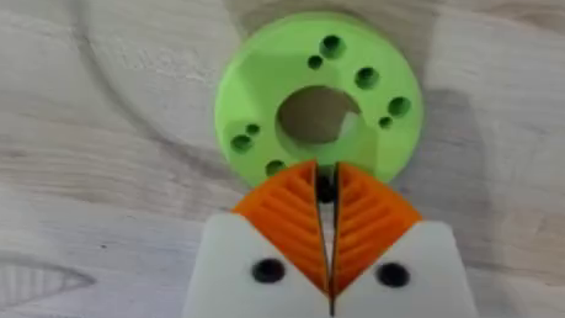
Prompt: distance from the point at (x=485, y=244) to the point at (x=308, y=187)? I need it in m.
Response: 0.132 m

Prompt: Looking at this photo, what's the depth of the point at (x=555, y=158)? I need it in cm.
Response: 21.9 cm

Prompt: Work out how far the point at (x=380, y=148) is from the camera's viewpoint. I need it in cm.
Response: 19.7 cm

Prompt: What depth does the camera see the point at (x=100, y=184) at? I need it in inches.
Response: 9.3 in

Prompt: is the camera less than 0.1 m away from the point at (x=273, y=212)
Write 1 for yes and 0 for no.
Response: 0

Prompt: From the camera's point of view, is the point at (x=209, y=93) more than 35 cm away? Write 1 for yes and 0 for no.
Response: 0

